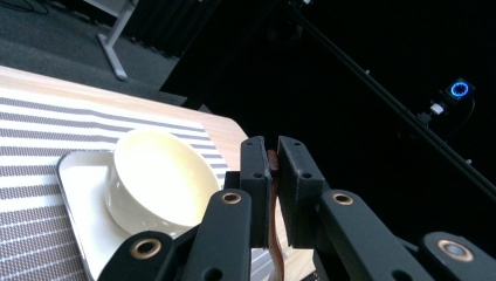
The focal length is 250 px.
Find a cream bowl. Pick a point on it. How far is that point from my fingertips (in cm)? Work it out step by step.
Where the fingertips would meet: at (269, 157), depth ≈ 11.4 cm
Cream bowl: at (163, 185), depth ≈ 30.3 cm
Ahead = object depth - fingertip depth = 30.3 - 11.4 = 18.9 cm
Right of the fingertips ≈ -11.1 cm
Down from the fingertips ≈ 4.6 cm
Distance = √(ahead² + right² + down²) = √(18.9² + (-11.1)² + 4.6²) = 22.4 cm
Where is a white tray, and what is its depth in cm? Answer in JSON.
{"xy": [101, 235], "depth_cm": 23.1}
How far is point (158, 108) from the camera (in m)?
0.460
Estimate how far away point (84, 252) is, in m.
0.198
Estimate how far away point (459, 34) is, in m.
1.048
